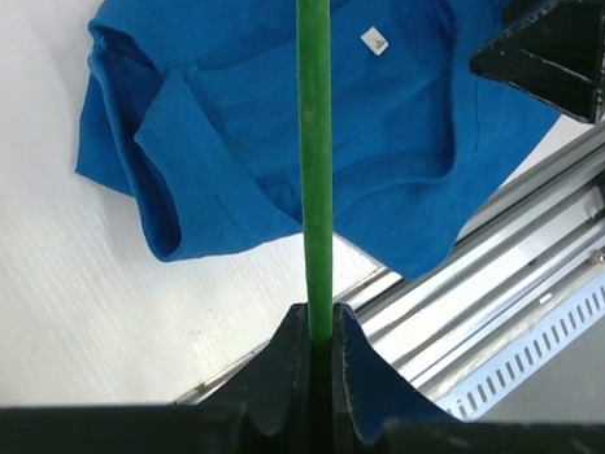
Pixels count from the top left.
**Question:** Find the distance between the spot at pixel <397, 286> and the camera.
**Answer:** roughly 376mm

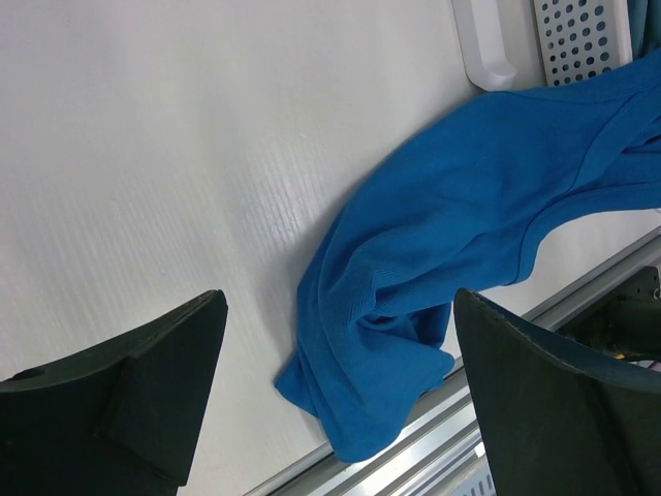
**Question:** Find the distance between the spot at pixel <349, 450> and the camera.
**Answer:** roughly 284mm

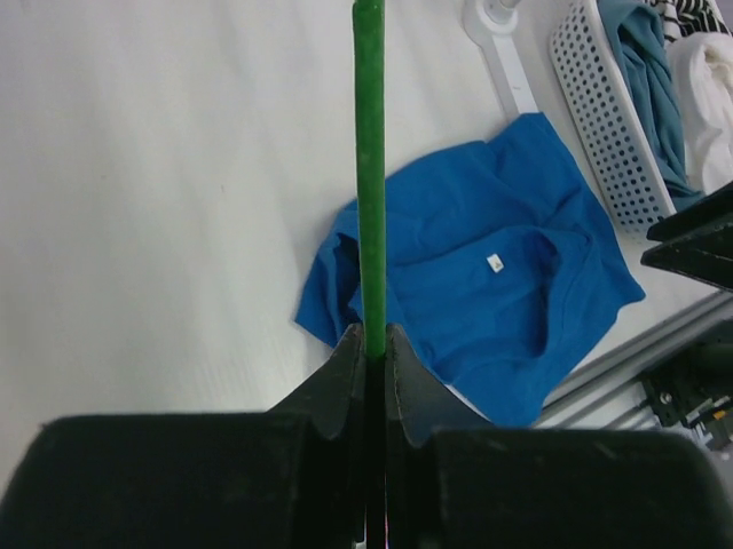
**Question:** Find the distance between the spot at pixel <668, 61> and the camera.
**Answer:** roughly 476mm

